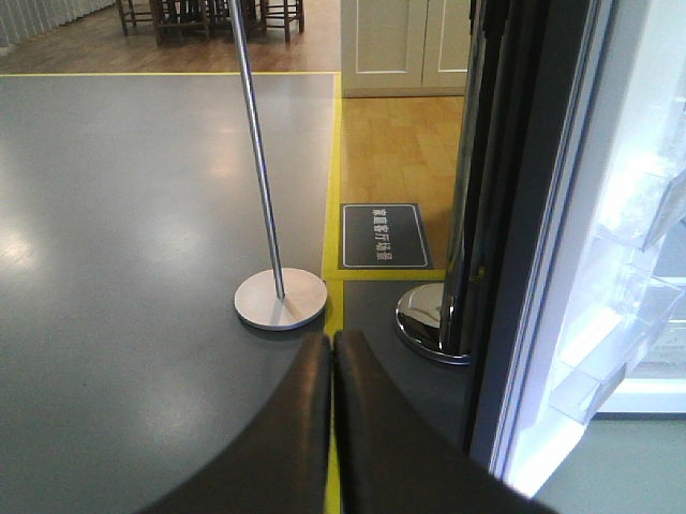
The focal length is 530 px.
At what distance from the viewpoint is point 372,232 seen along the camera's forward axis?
1.91 meters

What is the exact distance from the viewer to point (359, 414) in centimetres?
8.3

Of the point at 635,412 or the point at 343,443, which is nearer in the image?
the point at 343,443

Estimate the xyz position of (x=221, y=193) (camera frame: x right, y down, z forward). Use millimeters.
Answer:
(-439, -171, 2230)

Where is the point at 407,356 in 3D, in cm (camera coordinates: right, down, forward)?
(21.3, 31.8, 137.5)

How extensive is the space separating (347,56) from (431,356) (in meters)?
2.28

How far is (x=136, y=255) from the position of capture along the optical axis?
72.38 inches

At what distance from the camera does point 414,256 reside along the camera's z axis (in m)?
1.77

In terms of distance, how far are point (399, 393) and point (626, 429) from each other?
1.42 m

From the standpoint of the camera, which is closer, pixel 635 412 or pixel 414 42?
pixel 635 412

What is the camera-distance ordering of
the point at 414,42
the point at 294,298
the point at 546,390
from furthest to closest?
the point at 414,42 → the point at 294,298 → the point at 546,390

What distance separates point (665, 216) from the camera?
523mm

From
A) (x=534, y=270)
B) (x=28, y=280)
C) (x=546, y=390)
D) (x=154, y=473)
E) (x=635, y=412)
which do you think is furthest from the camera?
(x=28, y=280)

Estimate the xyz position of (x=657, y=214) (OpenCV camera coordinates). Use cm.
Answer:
(32.1, -1.9, 51.4)

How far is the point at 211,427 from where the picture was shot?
1210 millimetres

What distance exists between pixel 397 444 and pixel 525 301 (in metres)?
0.59

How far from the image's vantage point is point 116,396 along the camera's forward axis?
129.6cm

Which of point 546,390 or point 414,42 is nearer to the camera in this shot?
point 546,390

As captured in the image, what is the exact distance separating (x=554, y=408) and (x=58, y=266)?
1.63m

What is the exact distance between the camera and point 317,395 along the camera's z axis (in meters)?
0.09

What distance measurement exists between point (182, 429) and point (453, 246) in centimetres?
77.7

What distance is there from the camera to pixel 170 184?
231.2 centimetres

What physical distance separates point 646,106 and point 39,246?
1918 millimetres
